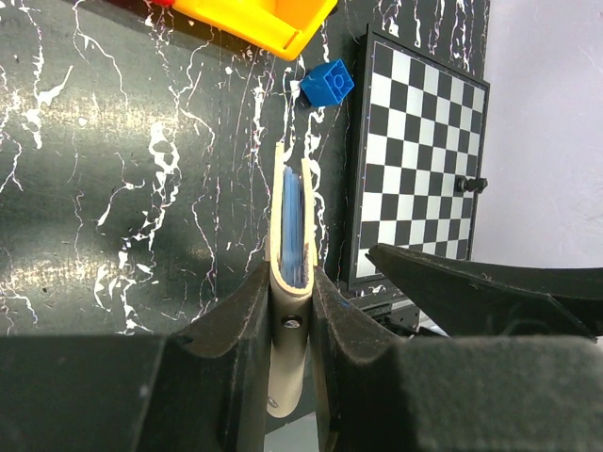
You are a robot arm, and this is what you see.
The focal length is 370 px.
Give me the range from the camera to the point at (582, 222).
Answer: Around 563 mm.
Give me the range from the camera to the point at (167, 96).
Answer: Around 310 mm.
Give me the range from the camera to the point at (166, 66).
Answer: Around 306 mm.
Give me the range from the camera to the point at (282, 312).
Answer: Around 116 mm.
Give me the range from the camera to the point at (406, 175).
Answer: Around 501 mm.
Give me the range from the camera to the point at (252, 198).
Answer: Around 377 mm.
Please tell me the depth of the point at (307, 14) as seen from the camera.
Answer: Maybe 326 mm.
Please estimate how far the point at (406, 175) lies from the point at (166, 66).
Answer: I get 331 mm.
